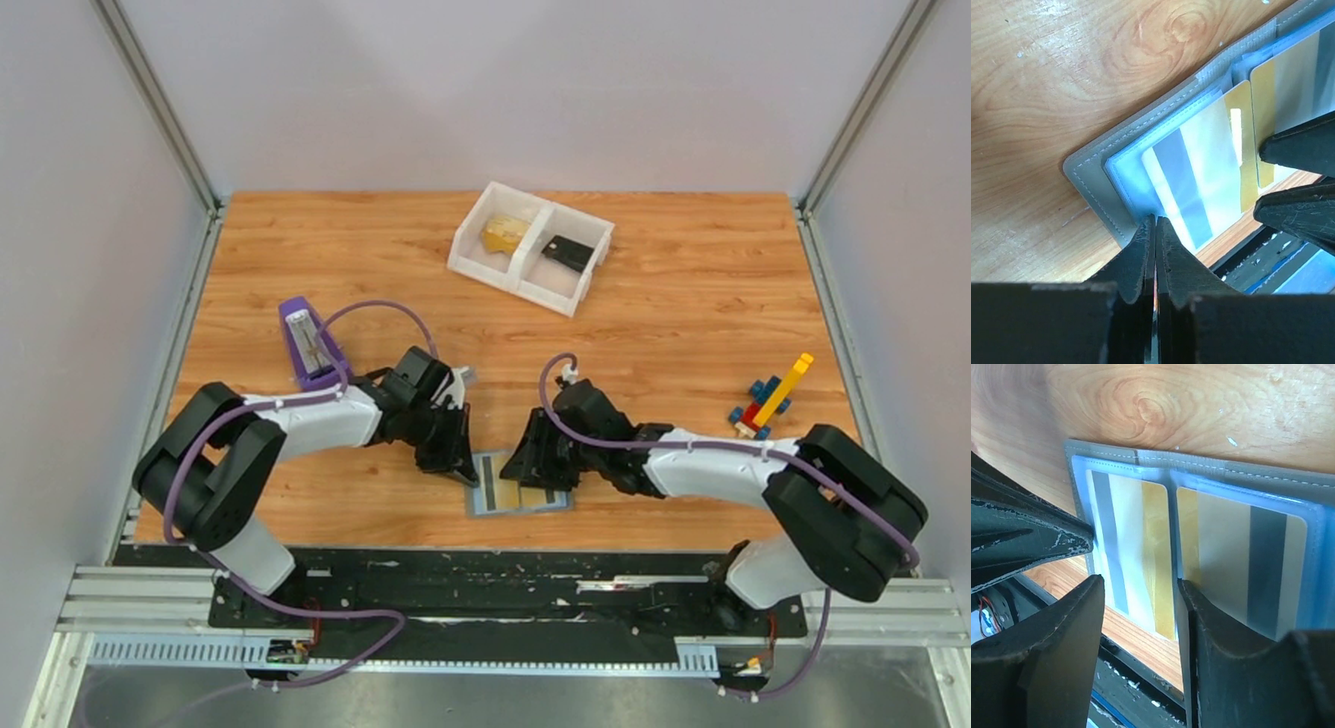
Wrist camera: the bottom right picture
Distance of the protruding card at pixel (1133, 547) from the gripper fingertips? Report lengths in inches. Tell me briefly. My estimate: 0.8 in.
